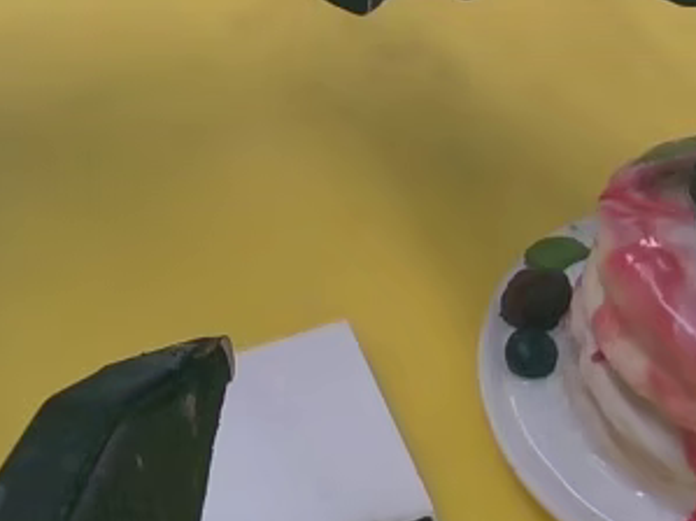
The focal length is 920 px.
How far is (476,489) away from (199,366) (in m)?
0.150

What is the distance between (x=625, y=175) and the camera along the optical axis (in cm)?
21.0

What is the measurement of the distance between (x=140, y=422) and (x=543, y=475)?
16.2cm

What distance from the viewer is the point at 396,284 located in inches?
10.80

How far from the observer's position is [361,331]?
0.262m

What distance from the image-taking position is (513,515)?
0.742 feet

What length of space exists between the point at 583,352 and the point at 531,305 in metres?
0.024

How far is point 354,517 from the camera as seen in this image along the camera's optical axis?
221 mm

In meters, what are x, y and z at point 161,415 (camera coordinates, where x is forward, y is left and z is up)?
(0.085, 0.016, -0.014)

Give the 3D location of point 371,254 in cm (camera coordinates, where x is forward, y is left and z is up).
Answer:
(28.2, -0.8, 0.2)

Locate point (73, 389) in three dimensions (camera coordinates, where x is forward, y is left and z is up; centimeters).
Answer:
(8.5, 2.4, -1.1)

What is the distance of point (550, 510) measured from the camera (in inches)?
8.56

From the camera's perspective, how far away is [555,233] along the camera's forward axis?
26.3cm

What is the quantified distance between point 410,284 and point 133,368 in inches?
7.44

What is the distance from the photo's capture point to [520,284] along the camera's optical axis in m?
0.243

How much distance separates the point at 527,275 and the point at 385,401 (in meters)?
0.051

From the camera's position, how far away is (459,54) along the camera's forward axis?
0.355 metres

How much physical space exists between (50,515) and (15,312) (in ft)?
0.717
